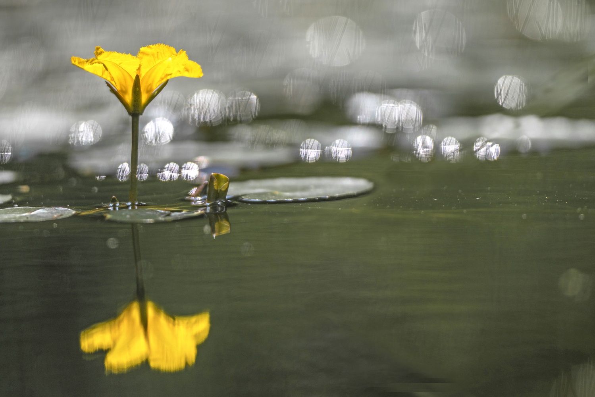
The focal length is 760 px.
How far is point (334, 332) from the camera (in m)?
0.14
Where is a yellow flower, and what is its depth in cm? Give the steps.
Location: (139, 72)
Endpoints: (74, 64), (201, 70)
Span in the image = √((201 - 74)² + (70 - 64)²) = 127 px
Real span ≈ 3.5 cm
Distance = focal length × real span / span in the image = 760 × 3.5 / 127 = 20.9 cm
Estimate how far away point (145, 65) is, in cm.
20.7
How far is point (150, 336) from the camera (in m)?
0.14
